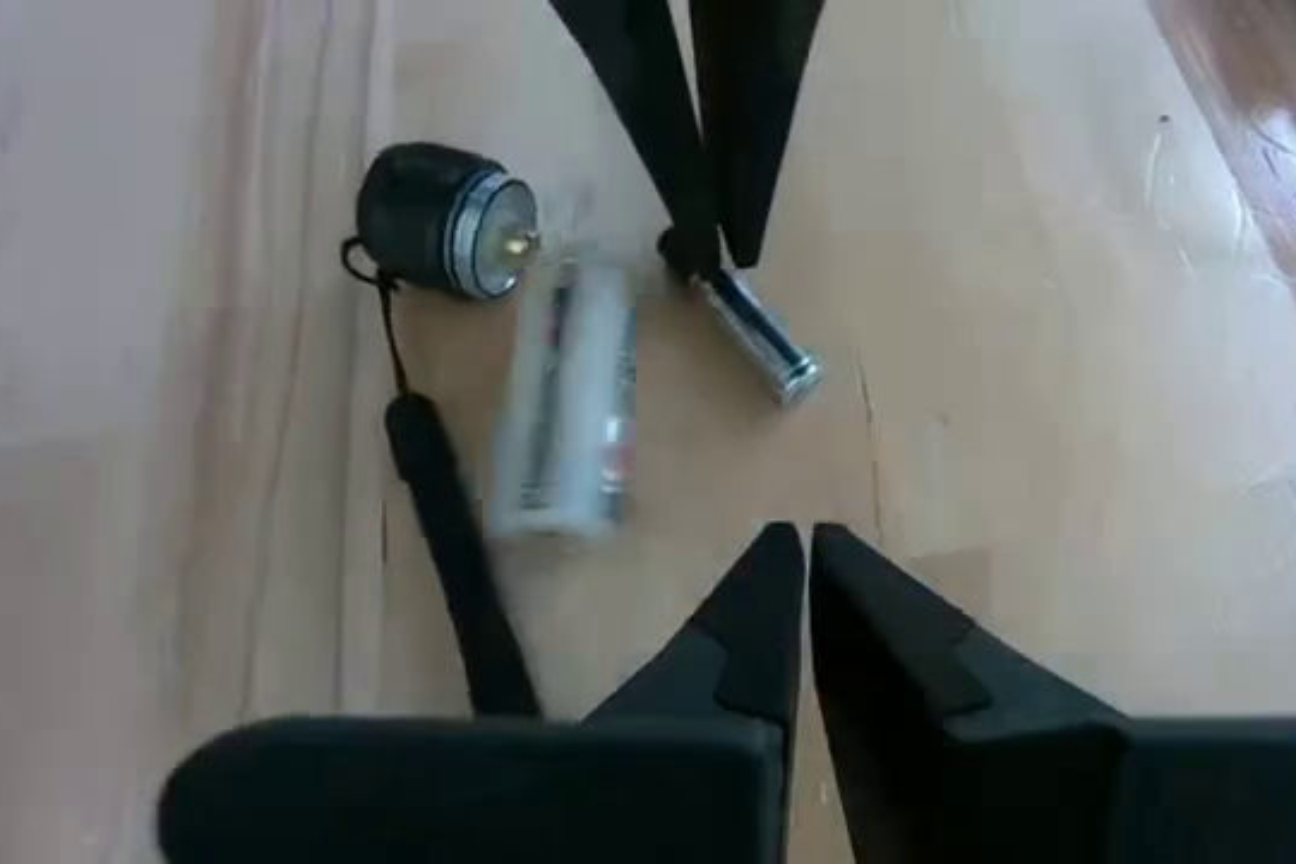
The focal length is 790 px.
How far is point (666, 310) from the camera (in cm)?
16.0
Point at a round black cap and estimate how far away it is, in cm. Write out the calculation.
Location: (452, 222)
Edges: (431, 289), (465, 151)
Size in the image = sqrt((465 - 431)**2 + (289 - 151)**2) = 142 px
Real size ~ 2.6 cm
Depth = focal length * real size / size in the image = 790 * 2.6 / 142 = 14.5 cm
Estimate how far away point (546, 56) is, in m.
0.19
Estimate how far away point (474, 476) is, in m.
0.14
